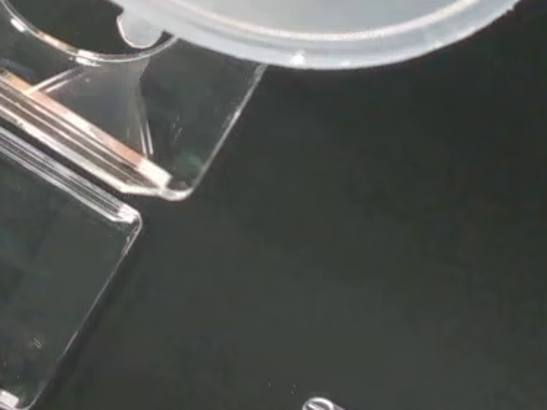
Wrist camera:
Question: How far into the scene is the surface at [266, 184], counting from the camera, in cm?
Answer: Close to 41.5 centimeters.

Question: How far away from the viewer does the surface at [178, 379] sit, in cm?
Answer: The camera is 36.3 centimeters from the surface at [178, 379].

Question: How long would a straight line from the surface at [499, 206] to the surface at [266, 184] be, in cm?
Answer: About 12.9 centimeters, straight-line.

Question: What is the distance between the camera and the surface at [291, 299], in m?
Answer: 0.397 meters or so.

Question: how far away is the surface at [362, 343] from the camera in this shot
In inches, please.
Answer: I'd say 15.8 inches.

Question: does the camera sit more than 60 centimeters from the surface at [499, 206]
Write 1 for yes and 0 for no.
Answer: 0

